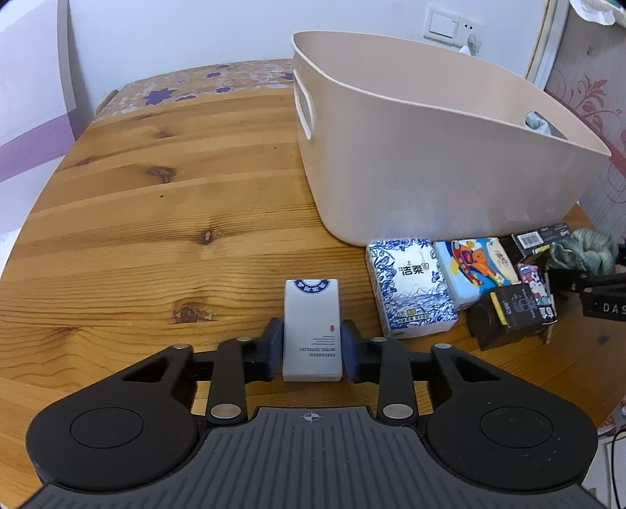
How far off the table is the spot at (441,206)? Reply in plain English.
The spot at (441,206) is 5.3 centimeters above the table.
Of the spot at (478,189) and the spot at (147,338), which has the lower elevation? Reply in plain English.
The one that's lower is the spot at (147,338).
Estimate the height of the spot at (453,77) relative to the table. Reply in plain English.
Measured up from the table, the spot at (453,77) is at 8.5 centimeters.
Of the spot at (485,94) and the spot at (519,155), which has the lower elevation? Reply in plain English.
Of the spot at (485,94) and the spot at (519,155), the spot at (485,94) is lower.
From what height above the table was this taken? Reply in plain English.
The lens's height over the table is 16.5 centimeters.
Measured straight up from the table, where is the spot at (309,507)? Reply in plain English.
Measured up from the table, the spot at (309,507) is at 11.2 centimeters.
